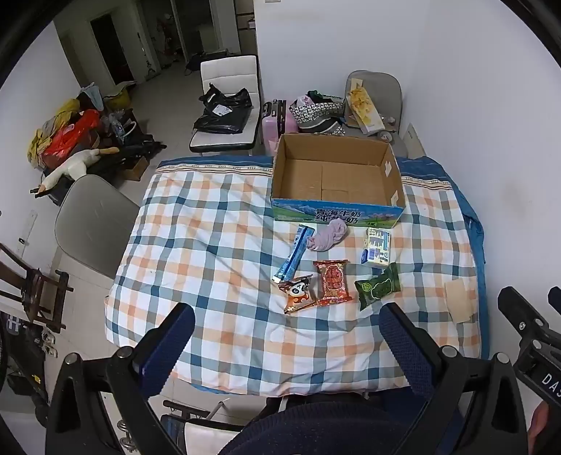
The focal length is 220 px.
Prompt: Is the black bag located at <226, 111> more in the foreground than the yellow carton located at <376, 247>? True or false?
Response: False.

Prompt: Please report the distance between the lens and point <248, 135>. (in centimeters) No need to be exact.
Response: I'd say 127 cm.

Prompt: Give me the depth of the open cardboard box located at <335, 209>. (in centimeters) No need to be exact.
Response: 52 cm or so.

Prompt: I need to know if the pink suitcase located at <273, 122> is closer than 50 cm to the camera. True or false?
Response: False.

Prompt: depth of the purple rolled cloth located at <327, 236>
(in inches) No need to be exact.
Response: The depth is 21 in.

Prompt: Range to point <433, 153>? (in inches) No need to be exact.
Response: Estimated at 35 in.

